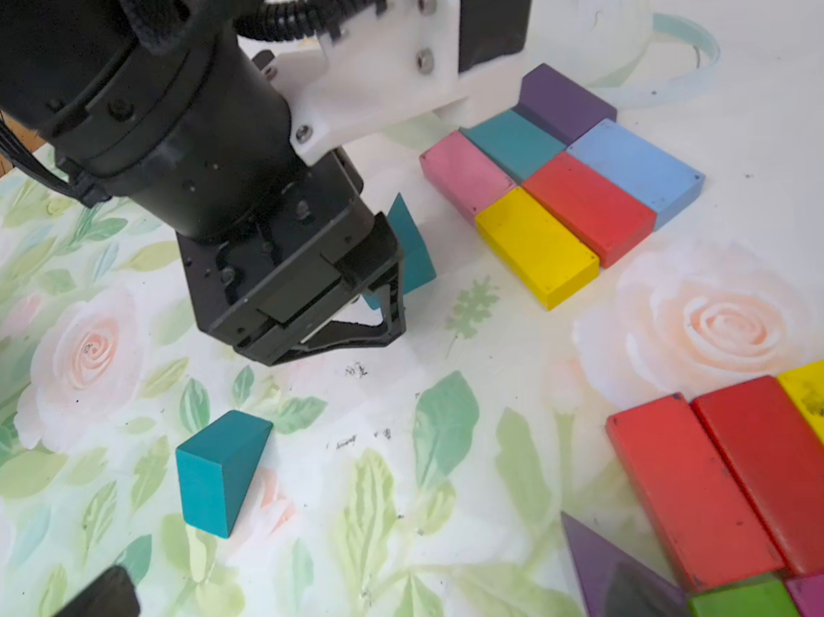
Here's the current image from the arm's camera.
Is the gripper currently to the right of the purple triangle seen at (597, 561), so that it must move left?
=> no
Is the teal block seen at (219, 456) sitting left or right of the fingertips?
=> Confirmed: left.
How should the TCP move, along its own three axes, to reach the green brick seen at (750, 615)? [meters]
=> In the gripper's own frame, the offset from the fingertips to the green brick seen at (750, 615) is 0.120 m to the right, 0.060 m down and 0.034 m forward.
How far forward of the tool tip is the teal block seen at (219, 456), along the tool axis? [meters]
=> About 0.114 m along the axis.
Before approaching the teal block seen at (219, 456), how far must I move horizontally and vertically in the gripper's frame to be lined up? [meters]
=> To line the gripper up with the teal block seen at (219, 456) in its own frame, it should move 0.072 m to the left and 0.074 m down.
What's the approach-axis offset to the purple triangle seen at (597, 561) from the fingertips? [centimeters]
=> 4.6 cm or so.
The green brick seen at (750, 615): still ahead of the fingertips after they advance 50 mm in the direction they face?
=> no
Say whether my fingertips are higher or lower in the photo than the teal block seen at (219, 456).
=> In the photo, the fingertips appear lower than the teal block seen at (219, 456).
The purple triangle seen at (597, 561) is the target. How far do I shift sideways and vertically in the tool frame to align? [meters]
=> Go 0.075 m to the right and 0.052 m down.
